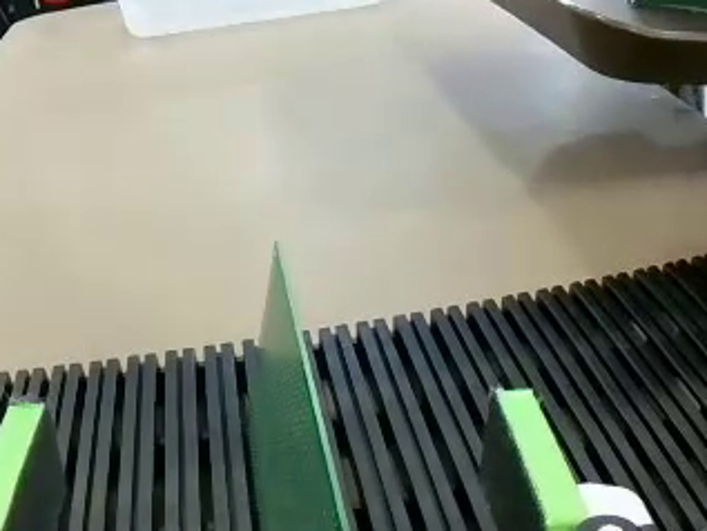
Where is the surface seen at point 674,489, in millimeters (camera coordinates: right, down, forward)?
(107, 75, 248)

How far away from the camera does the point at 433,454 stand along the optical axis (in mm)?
273

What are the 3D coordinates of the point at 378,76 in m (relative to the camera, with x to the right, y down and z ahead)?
(0.022, -0.155, 0.655)

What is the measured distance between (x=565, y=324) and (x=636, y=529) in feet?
0.73

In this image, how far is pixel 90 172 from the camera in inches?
20.95

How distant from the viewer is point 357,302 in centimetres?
37.6

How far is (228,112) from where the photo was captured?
24.17 inches

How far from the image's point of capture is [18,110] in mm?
666

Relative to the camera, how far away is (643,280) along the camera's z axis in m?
0.35

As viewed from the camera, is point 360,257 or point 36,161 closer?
point 360,257

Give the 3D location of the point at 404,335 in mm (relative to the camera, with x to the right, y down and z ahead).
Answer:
(21, 29, 331)

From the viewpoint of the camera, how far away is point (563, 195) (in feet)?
1.49

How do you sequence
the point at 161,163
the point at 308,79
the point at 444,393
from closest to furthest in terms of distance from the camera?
the point at 444,393, the point at 161,163, the point at 308,79

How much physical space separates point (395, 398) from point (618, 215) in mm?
198

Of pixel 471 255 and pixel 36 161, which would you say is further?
pixel 36 161

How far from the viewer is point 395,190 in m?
0.47

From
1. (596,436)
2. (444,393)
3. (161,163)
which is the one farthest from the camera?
(161,163)

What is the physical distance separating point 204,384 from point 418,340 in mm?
89

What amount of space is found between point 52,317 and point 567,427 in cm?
24.7

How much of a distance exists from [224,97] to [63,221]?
0.720 ft

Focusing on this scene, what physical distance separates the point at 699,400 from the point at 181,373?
0.20 m

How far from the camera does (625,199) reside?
1.459 ft

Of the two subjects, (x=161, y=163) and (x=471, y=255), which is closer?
(x=471, y=255)
